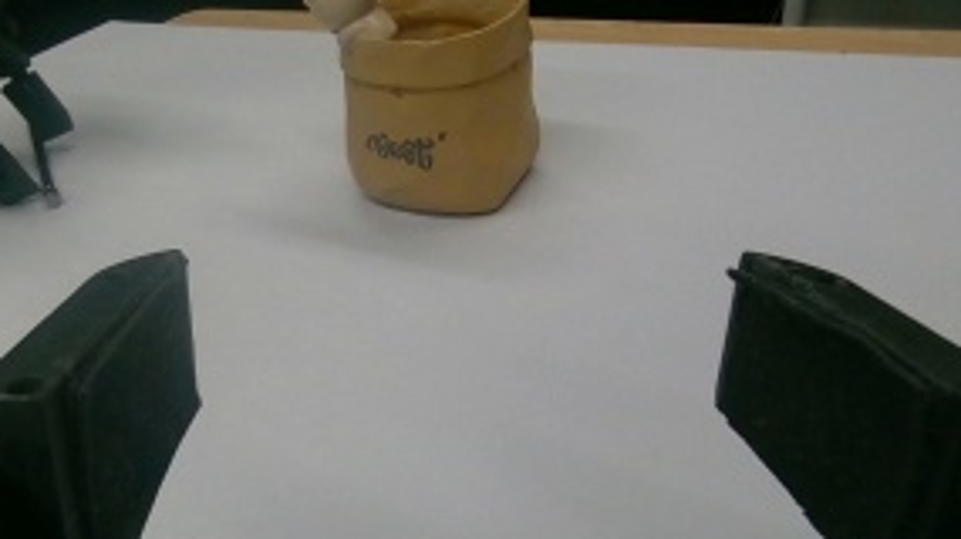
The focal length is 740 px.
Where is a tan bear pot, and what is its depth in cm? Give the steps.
Position in the image: (440, 116)
Opposite edges: (348, 106), (530, 94)
Size in pixels = √((530 - 348)² + (106 - 94)²) = 182 px
Physical size ≈ 7.3 cm
Depth = focal length × physical size / size in pixels = 740 × 7.3 / 182 = 29.7 cm
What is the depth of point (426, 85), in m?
0.27
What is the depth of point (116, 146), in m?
0.44
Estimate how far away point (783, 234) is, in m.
0.26
